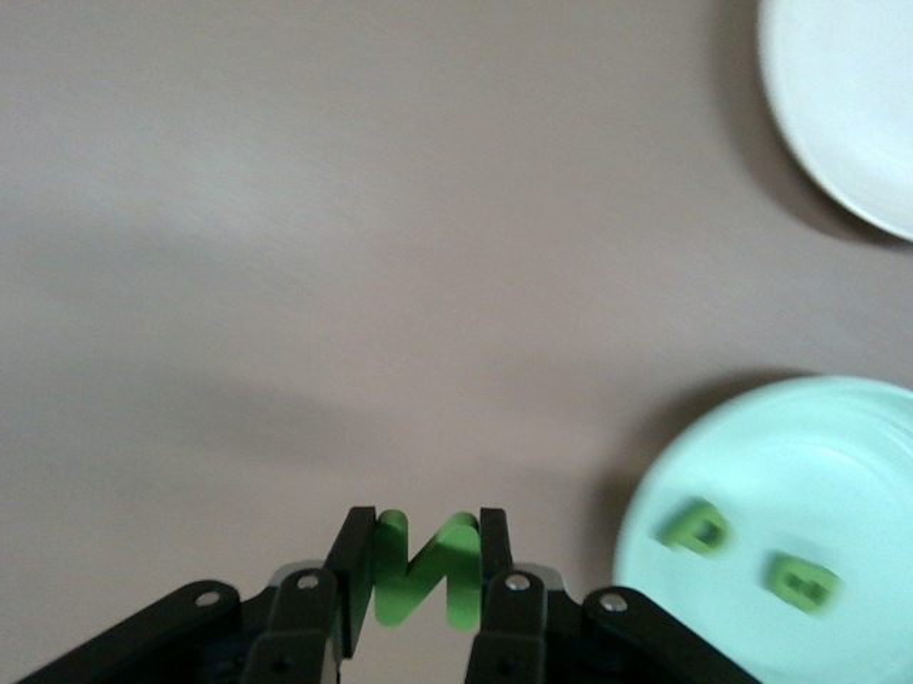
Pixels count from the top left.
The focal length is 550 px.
(1) Would a ruler show the small green letter at 699,527 as wider than 4 centimetres?
Solution: No
(2) What distance is there between the small green letter at 699,527 and the green plate at 768,526, in cm?
Solution: The straight-line distance between the small green letter at 699,527 and the green plate at 768,526 is 3.7 centimetres.
(3) How far back from the lens is the green plate, in cm?
Solution: From the lens, the green plate is about 28.4 centimetres away.
